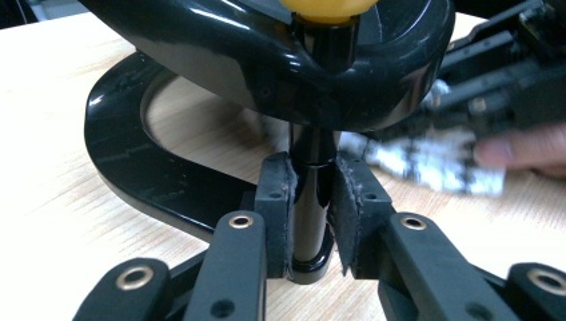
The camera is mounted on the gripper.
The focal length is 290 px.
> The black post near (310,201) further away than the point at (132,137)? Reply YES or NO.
NO.
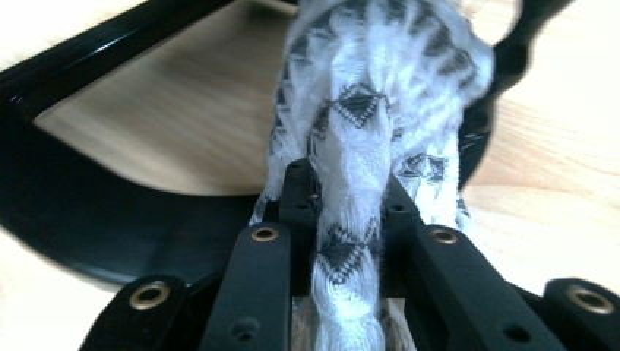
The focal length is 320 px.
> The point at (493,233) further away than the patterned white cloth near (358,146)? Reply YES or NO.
YES.
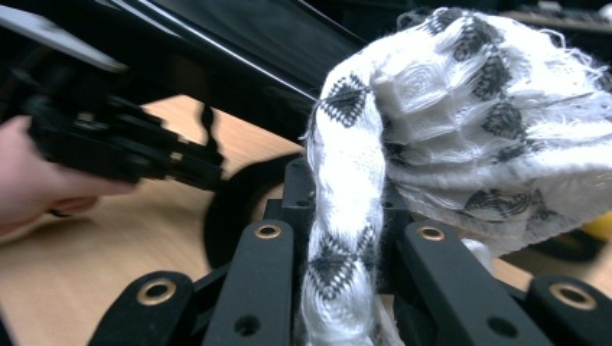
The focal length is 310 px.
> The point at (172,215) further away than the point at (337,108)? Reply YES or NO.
YES.
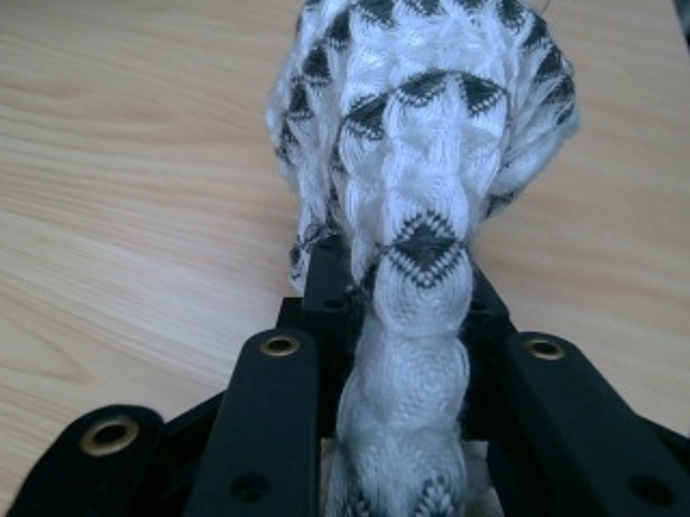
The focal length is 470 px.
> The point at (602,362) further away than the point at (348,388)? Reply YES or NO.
YES.
